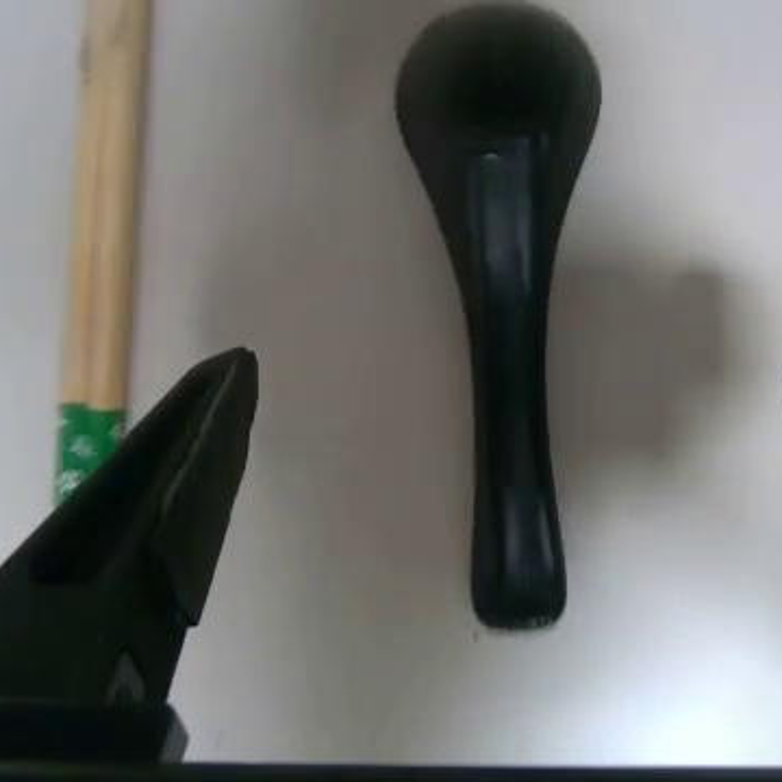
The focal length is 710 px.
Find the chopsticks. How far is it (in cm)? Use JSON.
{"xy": [107, 240], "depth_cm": 16.2}
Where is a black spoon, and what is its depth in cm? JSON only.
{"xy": [507, 326], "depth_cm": 15.5}
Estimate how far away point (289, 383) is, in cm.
17.2
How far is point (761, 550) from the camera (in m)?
0.178
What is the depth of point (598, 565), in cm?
17.6
